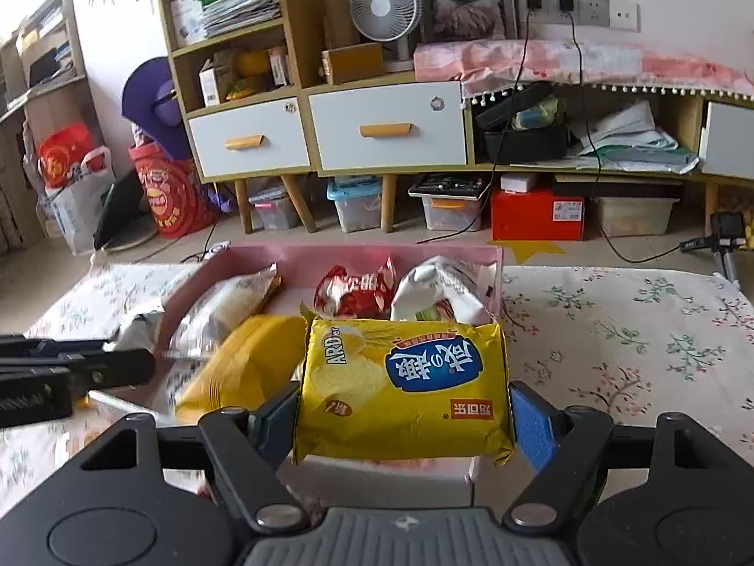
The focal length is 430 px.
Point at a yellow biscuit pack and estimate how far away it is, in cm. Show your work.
Position in the image: (406, 388)
Edges: (301, 390), (507, 391)
Span in pixels = sqrt((507 - 301)^2 + (391 - 390)^2) = 206 px
Real span: about 6.0 cm
Depth = focal length * real span / span in pixels = 430 * 6.0 / 206 = 12.5 cm
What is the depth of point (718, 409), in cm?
21.6
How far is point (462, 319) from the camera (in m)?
0.268
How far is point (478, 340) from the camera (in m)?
0.129
